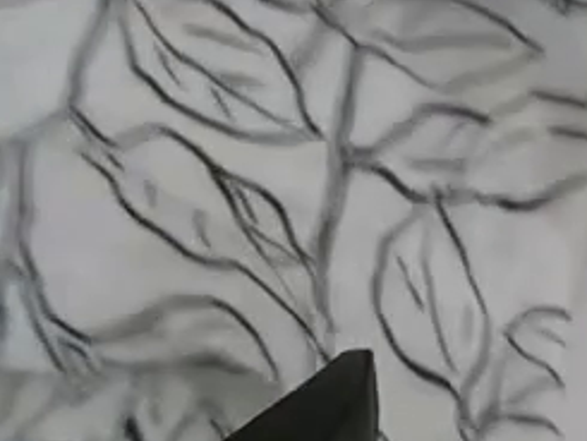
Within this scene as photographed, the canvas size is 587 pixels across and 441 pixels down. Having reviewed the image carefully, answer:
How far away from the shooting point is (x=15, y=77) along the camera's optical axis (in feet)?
0.545

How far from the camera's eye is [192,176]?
0.544 feet

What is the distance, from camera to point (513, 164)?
18.5 cm

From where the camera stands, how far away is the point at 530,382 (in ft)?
0.571

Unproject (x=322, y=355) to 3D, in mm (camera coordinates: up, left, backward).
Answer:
(-28, -6, -161)

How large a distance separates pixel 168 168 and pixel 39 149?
2.4 cm

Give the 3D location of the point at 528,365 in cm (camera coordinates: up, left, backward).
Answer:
(-3.4, -5.5, -17.6)

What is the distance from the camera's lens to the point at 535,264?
184mm

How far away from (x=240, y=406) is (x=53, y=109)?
0.230ft

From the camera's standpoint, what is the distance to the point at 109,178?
6.40 inches

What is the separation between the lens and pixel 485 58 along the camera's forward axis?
18.7cm

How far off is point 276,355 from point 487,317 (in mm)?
52

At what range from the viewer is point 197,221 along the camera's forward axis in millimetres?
163

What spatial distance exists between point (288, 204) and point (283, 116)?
0.067 feet

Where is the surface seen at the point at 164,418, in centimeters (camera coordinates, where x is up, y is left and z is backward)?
(-3.8, 2.4, -15.3)

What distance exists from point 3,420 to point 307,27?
104 millimetres

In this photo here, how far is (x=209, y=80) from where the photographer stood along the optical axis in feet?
0.571

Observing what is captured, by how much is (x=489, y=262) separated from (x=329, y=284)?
42mm
